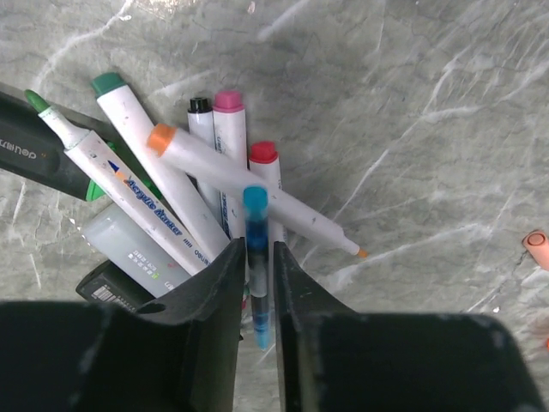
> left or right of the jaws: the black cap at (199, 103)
From what I can see, left.
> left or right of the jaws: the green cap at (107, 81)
From what I can see, left.
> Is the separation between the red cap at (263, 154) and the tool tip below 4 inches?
yes
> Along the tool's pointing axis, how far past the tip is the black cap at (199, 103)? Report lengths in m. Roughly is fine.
Approx. 0.03 meters.
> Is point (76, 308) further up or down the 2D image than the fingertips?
In the 2D image, point (76, 308) appears further down.
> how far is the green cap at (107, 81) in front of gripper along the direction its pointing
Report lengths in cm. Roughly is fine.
Approx. 3 centimeters.
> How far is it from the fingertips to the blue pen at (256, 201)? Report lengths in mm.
The blue pen at (256, 201) is 35 millimeters away.
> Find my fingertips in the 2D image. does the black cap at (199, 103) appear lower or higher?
In the 2D image, the black cap at (199, 103) appears higher than the fingertips.
